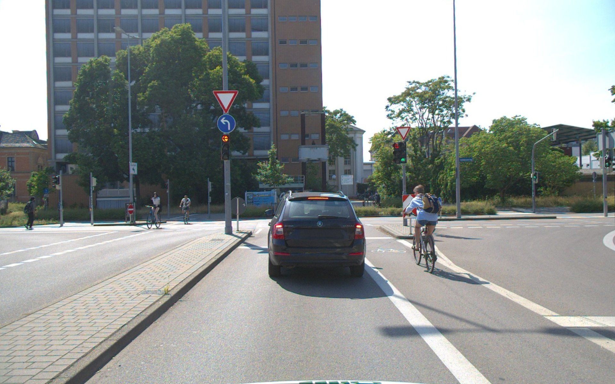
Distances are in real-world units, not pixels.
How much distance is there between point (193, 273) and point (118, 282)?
134 centimetres

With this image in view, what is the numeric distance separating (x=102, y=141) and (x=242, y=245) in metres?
43.9

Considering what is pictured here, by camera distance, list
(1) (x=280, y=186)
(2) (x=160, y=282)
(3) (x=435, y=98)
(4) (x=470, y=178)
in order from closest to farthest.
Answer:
(2) (x=160, y=282), (4) (x=470, y=178), (1) (x=280, y=186), (3) (x=435, y=98)

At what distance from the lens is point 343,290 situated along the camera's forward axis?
8013 millimetres

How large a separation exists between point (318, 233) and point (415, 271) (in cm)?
243

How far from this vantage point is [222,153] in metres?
55.8

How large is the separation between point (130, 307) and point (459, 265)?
6.85m

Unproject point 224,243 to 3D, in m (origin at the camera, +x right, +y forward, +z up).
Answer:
(-2.21, 13.87, -1.33)

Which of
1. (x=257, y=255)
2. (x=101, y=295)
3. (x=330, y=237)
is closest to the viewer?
(x=101, y=295)

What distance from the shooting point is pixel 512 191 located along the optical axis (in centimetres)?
5628

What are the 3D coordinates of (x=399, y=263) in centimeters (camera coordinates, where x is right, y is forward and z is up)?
(196, 1106, -146)

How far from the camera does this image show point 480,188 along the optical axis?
2283 inches

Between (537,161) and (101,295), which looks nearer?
(101,295)

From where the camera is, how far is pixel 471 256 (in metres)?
12.2

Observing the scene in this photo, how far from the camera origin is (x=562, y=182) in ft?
176

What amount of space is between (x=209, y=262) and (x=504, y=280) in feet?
18.1

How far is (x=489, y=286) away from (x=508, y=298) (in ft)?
2.92

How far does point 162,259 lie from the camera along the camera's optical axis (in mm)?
10620

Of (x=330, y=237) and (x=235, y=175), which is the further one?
(x=235, y=175)

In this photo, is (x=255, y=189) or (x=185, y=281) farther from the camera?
(x=255, y=189)

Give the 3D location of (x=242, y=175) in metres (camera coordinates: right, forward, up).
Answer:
(-7.96, 63.24, 1.85)

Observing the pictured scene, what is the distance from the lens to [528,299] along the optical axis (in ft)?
24.1

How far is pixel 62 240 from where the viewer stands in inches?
760
